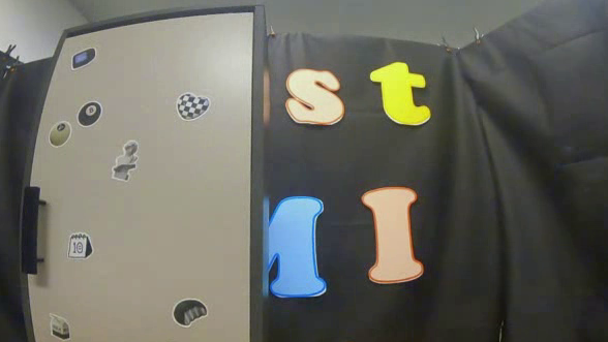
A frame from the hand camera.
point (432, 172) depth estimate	103.2 cm
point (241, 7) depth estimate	52.7 cm
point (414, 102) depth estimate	113.7 cm
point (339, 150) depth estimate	104.3 cm
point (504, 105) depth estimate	94.5 cm
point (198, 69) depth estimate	47.7 cm
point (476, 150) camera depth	102.0 cm
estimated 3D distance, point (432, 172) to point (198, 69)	82.4 cm
